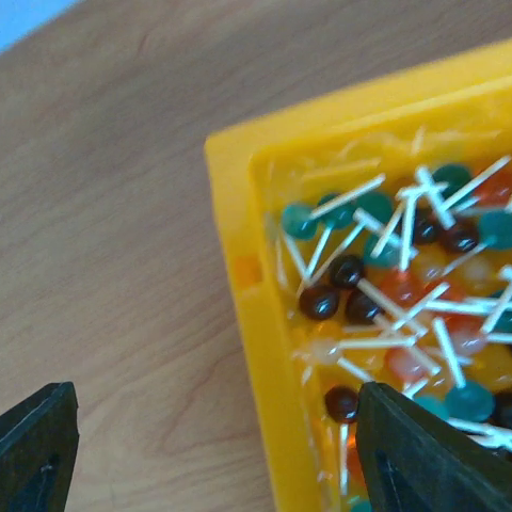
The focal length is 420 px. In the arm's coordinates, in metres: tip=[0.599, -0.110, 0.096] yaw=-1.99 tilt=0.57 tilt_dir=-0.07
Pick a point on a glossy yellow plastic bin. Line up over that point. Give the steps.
Glossy yellow plastic bin: at (482, 101)
Spot straight below the gripper: (259, 360)
Gap right in the image ≈ 0.061 m
Gap up in the image ≈ 0.069 m
Image right, in the arm's axes = (cos(yaw), sin(yaw)) = (cos(-1.99), sin(-1.99)) = (-0.407, -0.913)
Image up, in the arm's axes = (-sin(yaw), cos(yaw)) = (0.913, -0.407)
Move = gap right × image right + gap up × image up = 0.061 × (-0.407, -0.913) + 0.069 × (0.913, -0.407) = (0.038, -0.084) m
Goal = tip + move = (0.599, -0.110) + (0.038, -0.084) = (0.637, -0.194) m
Distance to move = √(0.038² + (-0.084)²) = 0.092 m
Lined up before the move (within 0.02 m)? 0.092 ≥ 0.02, so no
